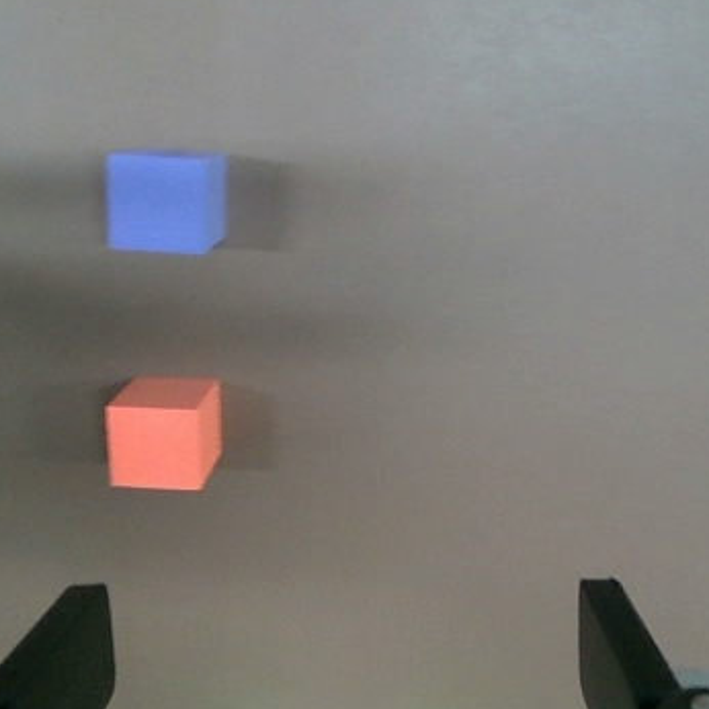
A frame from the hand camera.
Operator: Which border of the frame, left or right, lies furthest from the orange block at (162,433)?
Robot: right
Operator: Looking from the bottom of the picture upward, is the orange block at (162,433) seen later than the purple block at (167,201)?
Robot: no
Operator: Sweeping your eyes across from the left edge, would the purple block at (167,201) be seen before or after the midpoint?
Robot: before
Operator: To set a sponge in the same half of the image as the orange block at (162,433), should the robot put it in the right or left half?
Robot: left
